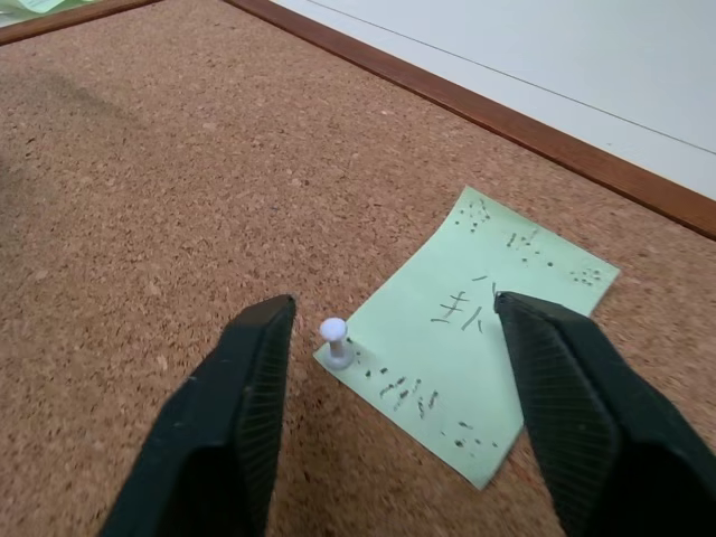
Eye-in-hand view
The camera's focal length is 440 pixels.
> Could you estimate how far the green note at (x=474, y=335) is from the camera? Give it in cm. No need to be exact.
12
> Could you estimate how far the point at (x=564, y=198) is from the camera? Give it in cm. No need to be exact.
15
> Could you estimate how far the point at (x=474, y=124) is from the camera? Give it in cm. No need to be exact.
18
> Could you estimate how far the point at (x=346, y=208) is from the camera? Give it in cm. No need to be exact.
15
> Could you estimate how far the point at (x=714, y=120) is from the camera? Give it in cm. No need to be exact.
19
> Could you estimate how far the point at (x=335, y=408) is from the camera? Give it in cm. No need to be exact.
11
